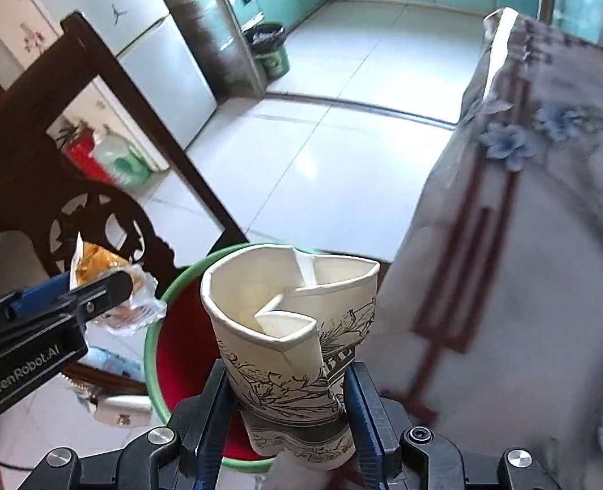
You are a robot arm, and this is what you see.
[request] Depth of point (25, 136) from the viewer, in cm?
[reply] 30.5 cm
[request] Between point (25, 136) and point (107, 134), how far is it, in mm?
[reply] 1296 mm
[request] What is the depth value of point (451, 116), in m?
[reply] 1.342 m
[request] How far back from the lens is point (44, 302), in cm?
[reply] 16.5 cm
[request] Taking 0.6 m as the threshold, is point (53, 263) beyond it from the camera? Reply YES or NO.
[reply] NO
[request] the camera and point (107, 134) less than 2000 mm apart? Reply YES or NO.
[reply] YES
